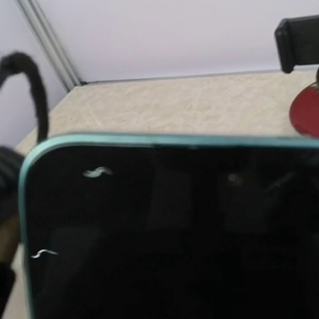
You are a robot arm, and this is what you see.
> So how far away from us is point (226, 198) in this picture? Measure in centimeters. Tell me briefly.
Maybe 8.5cm.
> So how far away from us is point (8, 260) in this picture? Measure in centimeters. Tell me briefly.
Maybe 10.5cm.
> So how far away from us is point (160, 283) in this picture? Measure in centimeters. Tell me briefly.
Maybe 8.9cm.
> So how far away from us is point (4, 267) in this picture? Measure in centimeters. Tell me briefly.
Maybe 10.3cm.
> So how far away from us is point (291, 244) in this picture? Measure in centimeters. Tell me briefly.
Maybe 8.6cm.
